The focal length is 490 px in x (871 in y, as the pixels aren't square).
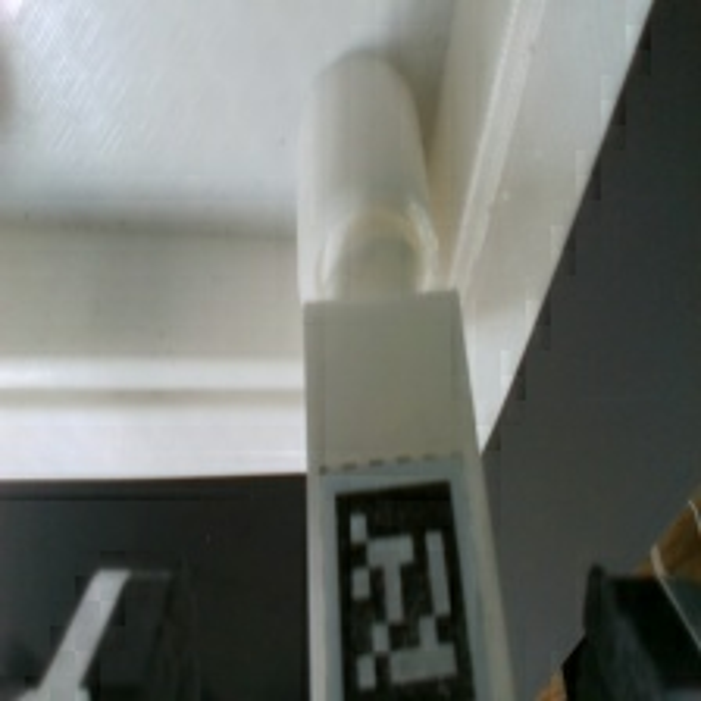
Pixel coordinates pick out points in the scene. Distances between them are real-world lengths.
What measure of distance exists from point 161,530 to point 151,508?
0.47 inches

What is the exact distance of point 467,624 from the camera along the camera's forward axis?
7.9 cm

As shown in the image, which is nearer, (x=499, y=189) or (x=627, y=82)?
(x=499, y=189)

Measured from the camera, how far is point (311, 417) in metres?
0.090

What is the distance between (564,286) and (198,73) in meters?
0.122

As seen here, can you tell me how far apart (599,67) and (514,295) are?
1.47 inches

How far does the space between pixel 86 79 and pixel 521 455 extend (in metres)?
0.181

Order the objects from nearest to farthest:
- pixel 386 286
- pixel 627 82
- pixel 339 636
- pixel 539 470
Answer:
pixel 339 636, pixel 386 286, pixel 627 82, pixel 539 470

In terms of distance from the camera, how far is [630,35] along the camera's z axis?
0.304 ft

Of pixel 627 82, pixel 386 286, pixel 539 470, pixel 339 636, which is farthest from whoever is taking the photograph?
pixel 539 470

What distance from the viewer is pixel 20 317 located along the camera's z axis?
12.4 centimetres

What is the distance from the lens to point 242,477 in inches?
8.12

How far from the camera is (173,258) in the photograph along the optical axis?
0.137m

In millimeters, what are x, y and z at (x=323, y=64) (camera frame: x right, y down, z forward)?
(-8, -38, 120)

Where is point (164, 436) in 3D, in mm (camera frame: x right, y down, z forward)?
(-53, 14, 139)

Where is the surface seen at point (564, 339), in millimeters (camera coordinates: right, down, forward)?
(77, -1, 183)

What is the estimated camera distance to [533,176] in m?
0.107

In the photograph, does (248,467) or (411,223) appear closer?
(411,223)

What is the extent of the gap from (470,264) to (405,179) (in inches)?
0.80

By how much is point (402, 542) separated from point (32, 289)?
10.4 centimetres

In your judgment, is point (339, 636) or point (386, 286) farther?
point (386, 286)

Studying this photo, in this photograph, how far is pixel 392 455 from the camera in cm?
8.8

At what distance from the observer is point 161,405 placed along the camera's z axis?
13.3 centimetres
